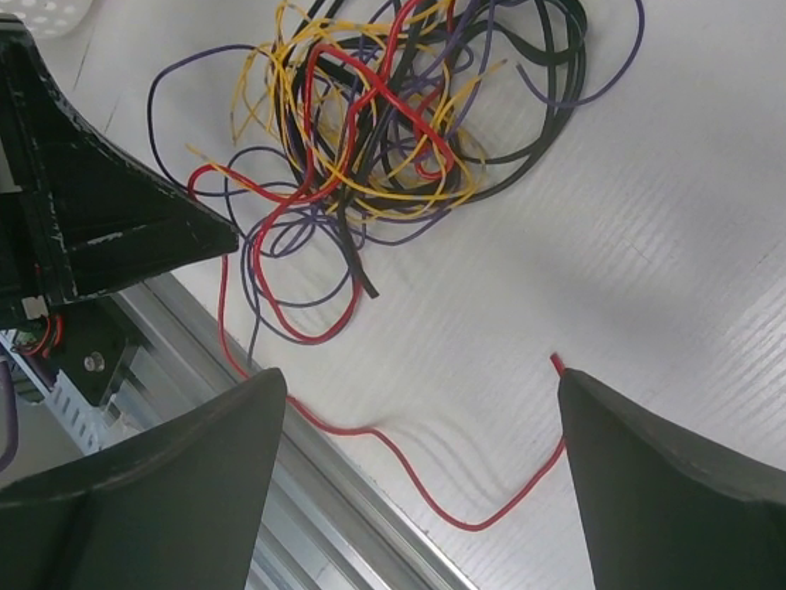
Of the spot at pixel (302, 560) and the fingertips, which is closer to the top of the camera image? the fingertips
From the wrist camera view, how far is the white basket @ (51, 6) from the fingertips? 13 in
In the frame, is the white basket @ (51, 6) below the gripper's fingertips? no
